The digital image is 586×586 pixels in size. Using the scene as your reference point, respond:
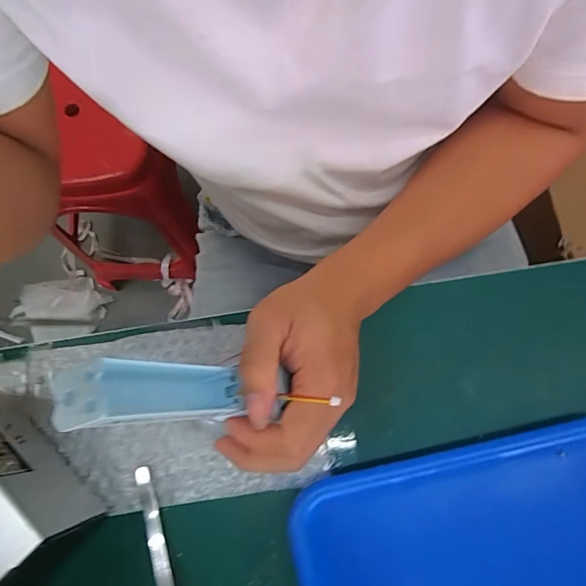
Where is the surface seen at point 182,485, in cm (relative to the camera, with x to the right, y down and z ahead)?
(-7.8, 13.7, 29.2)

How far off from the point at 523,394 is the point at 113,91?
1.089ft

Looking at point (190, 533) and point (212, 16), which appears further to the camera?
point (190, 533)

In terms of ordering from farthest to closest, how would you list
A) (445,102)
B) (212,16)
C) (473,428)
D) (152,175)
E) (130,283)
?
(130,283) → (152,175) → (473,428) → (445,102) → (212,16)

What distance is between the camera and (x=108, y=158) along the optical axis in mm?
652

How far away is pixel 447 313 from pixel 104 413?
245 mm

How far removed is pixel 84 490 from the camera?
29.1 centimetres

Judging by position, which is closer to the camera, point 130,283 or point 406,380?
point 406,380

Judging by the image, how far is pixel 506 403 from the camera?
0.296 m

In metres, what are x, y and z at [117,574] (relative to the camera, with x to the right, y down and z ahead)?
(-0.126, 0.203, 0.291)

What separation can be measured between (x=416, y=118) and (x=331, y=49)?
0.078 meters

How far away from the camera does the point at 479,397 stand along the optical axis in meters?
0.299

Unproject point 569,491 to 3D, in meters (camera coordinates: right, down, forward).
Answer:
(0.209, 0.151, 0.303)

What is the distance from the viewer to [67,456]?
0.302m

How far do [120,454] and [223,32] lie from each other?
274mm

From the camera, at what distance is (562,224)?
2.154 ft

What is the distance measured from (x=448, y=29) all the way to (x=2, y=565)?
0.355 m

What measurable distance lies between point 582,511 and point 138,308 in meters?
1.060

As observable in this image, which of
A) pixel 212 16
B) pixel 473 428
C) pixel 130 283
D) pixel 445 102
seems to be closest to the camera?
pixel 212 16

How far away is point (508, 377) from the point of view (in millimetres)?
303

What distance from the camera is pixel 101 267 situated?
3.605 feet

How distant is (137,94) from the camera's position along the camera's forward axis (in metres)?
0.258

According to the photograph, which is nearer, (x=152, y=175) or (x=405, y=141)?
(x=405, y=141)
